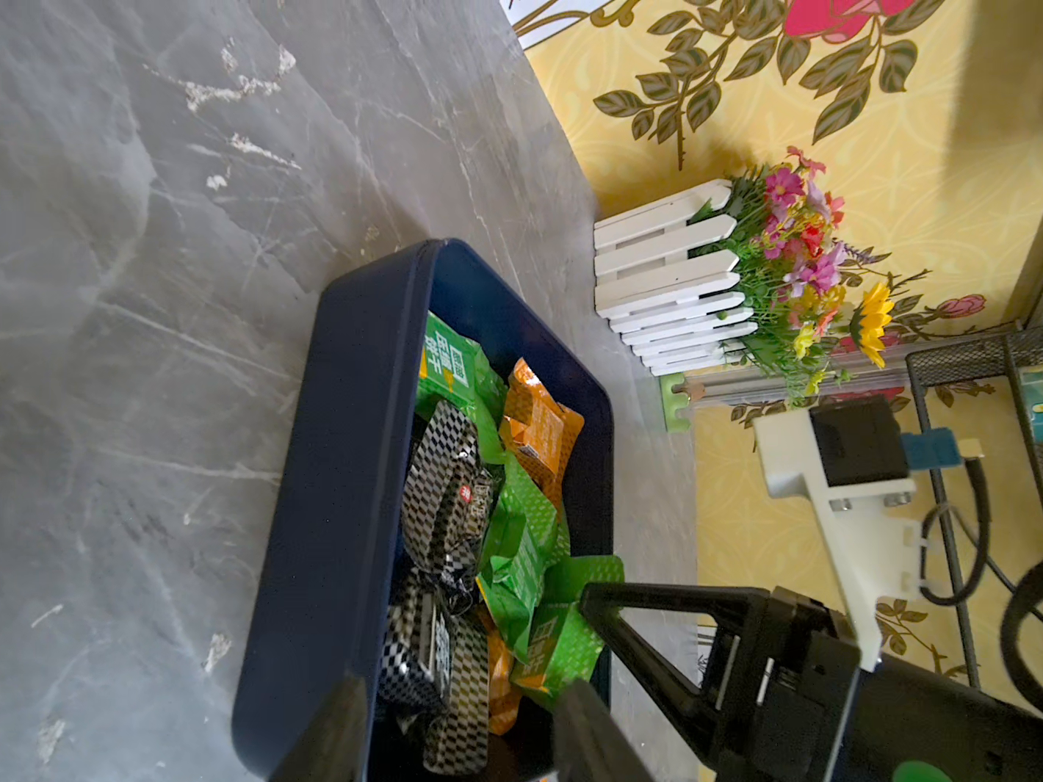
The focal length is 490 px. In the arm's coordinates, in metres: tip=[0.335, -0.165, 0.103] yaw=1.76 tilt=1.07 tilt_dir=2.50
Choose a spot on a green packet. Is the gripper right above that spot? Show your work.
Green packet: at (563, 650)
Going straight down, the gripper lands at: (194, 634)
Error right in the picture ≈ 0.157 m
Error up in the picture ≈ -0.027 m
Picture right, in the arm's axes = (cos(yaw), sin(yaw)) = (cos(1.76), sin(1.76)) = (-0.188, 0.982)
Picture up, in the arm's axes = (-sin(yaw), cos(yaw)) = (-0.982, -0.188)
Move = error right · picture right + error up · picture up = 0.157 · (-0.188, 0.982) + (-0.027) · (-0.982, -0.188) = (-0.003, 0.159) m
Target = tip + move = (0.335, -0.165) + (-0.003, 0.159) = (0.332, -0.006) m
Length of the move = √((-0.003)² + 0.159²) = 0.159 m
Lined up (within 0.02 m)? 0.159 ≥ 0.02, so no
